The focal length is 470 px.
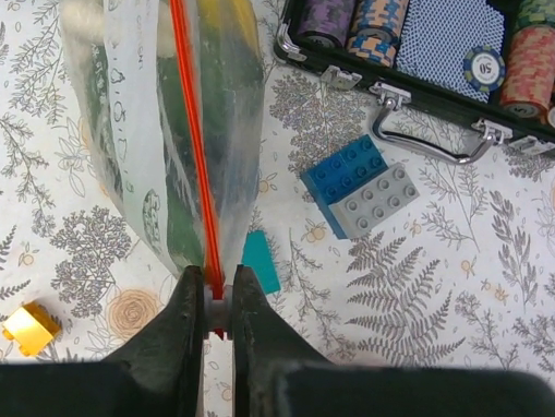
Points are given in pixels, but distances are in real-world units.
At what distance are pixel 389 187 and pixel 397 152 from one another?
0.065m

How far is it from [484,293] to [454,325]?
42 millimetres

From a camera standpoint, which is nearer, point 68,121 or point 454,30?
point 68,121

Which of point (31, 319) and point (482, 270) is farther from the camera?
point (482, 270)

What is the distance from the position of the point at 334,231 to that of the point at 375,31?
16.6 cm

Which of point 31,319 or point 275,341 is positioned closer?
point 275,341

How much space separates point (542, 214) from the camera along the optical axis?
46.4 centimetres

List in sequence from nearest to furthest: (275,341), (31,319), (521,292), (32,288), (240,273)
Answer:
1. (275,341)
2. (240,273)
3. (31,319)
4. (32,288)
5. (521,292)

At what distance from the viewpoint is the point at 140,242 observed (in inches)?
14.29

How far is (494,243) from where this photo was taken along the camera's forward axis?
44.7 cm

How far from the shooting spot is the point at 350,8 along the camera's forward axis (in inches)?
15.13

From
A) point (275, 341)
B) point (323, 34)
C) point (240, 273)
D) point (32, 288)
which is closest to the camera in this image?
point (275, 341)

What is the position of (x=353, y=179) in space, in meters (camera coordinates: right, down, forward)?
(0.060, -0.023, 0.394)

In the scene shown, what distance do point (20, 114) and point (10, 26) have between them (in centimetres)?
7.1

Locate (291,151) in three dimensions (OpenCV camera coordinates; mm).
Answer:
(10, -48, 403)

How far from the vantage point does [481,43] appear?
431 mm

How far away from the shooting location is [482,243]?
0.444 metres

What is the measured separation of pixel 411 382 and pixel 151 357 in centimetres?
5.3

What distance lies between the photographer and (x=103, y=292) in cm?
35.1

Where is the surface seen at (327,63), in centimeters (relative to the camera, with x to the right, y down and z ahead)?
(3.8, -11.4, 38.0)

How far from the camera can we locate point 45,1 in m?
0.359

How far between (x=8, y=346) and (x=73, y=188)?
5.06 inches

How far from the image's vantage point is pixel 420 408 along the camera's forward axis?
3.2 centimetres
